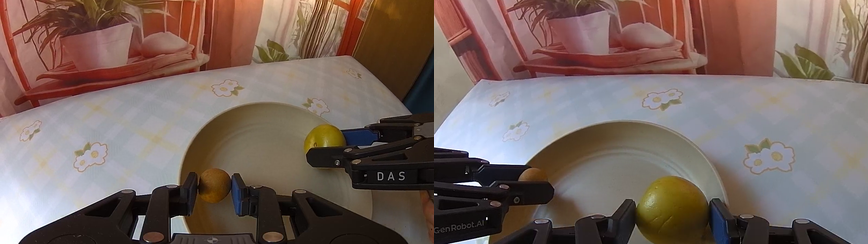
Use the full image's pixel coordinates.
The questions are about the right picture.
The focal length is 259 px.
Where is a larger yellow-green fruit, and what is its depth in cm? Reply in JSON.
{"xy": [672, 211], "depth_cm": 12.0}
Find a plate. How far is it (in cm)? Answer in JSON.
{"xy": [602, 159], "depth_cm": 23.1}
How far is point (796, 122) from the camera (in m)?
0.233
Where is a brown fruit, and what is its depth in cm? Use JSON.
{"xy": [530, 174], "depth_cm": 18.2}
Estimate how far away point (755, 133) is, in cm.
23.3
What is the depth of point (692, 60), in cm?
41.3
